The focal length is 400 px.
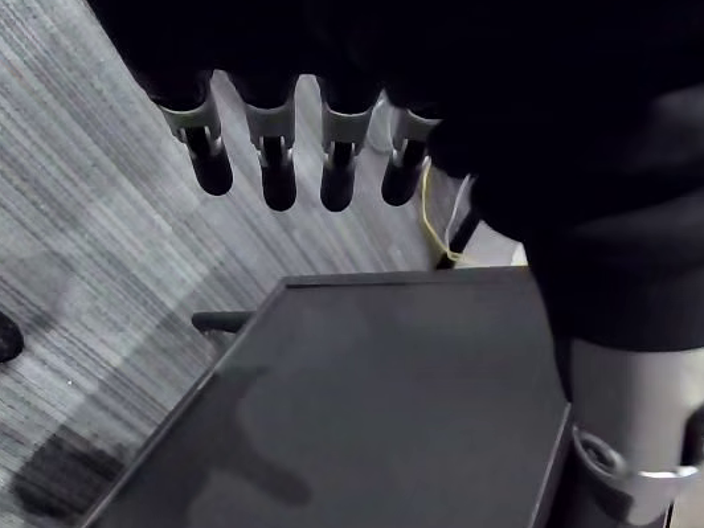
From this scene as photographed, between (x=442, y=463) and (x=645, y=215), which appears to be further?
(x=442, y=463)

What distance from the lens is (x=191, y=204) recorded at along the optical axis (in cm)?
64.8

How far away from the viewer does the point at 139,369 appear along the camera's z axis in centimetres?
59.5

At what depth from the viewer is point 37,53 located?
1.673 feet

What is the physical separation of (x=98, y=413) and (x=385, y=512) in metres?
0.519

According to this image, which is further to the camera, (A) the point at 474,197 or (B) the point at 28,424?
(B) the point at 28,424

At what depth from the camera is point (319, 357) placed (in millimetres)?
337

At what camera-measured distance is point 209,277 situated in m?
0.667

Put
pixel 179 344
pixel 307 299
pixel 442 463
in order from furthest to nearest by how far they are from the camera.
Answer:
pixel 179 344
pixel 307 299
pixel 442 463

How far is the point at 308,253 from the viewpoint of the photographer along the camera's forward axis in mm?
800

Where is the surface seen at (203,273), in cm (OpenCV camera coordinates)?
(-24.8, 1.5, 66.1)

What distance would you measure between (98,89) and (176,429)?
18.70 inches

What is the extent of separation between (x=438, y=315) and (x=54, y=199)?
53.1 cm

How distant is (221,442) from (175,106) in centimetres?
29.6

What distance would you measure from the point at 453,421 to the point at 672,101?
0.686ft

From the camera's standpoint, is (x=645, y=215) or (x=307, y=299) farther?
(x=307, y=299)

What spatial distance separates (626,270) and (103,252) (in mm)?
644

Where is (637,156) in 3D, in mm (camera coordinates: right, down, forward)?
(34, -13, 47)

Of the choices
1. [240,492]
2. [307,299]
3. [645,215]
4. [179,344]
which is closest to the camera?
[645,215]

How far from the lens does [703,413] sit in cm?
6.3

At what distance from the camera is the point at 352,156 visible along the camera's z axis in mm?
161

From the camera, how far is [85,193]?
55.1cm

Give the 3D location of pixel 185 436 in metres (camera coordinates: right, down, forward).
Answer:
(-0.156, 0.161, 0.374)
